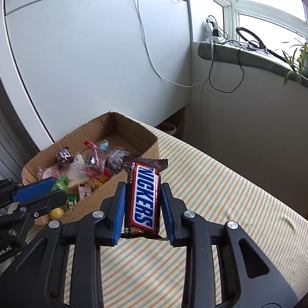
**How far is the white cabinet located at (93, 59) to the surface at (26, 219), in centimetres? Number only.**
34.4

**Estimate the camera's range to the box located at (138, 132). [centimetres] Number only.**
29.5

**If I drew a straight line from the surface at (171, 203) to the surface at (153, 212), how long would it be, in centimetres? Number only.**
1.5

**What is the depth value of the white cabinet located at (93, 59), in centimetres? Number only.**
27.1

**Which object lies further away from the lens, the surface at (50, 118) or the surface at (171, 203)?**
surface at (50, 118)

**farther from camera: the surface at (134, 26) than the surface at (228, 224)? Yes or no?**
yes

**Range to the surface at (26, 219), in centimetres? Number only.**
7.6

